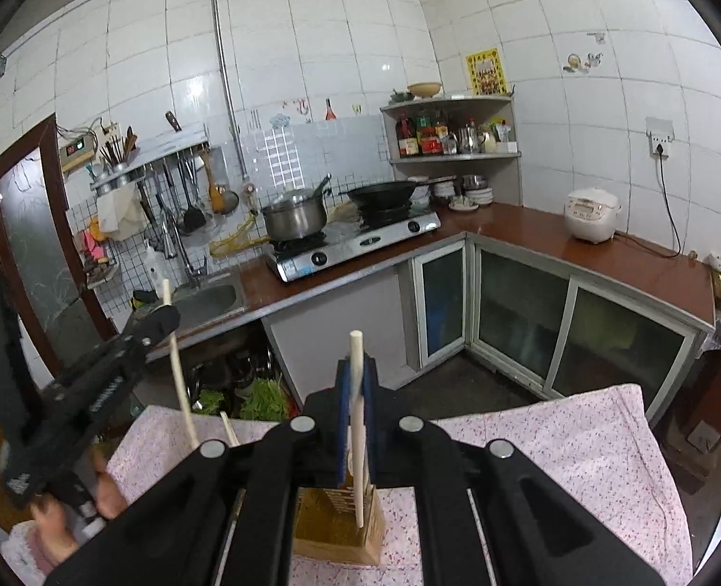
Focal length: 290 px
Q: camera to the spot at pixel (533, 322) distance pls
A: 107.9 cm
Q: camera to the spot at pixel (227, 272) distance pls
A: 127.2 cm
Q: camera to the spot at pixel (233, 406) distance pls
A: 111.2 cm
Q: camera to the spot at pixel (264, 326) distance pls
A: 92.3 cm
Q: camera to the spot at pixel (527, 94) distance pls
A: 108.5 cm
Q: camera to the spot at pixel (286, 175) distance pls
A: 131.9 cm
